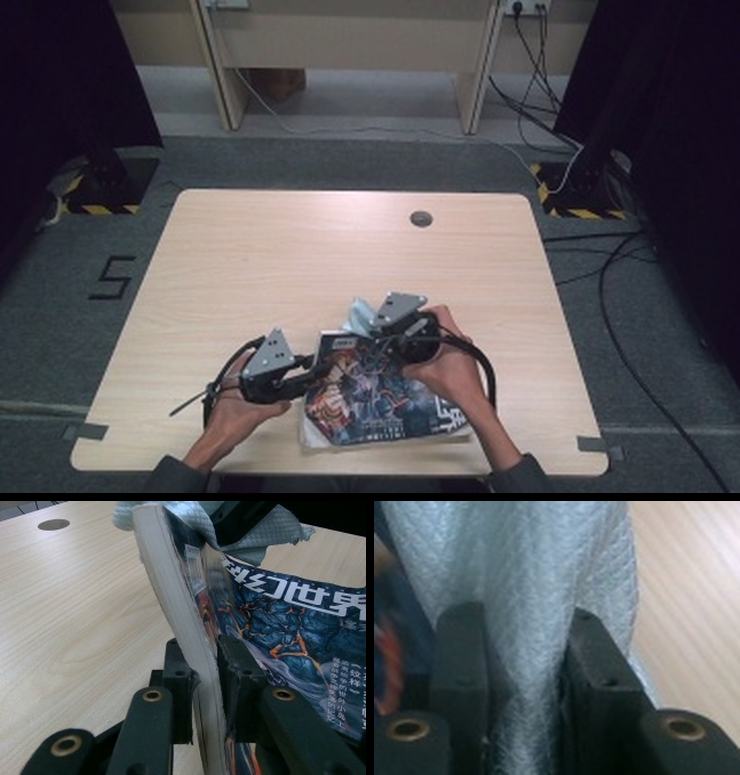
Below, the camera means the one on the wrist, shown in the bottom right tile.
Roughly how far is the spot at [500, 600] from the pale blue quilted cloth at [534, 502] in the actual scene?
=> 1.7 cm
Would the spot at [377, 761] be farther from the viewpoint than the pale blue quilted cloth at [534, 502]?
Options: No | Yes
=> No
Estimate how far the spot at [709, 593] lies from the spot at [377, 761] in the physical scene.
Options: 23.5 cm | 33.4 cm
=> 23.5 cm
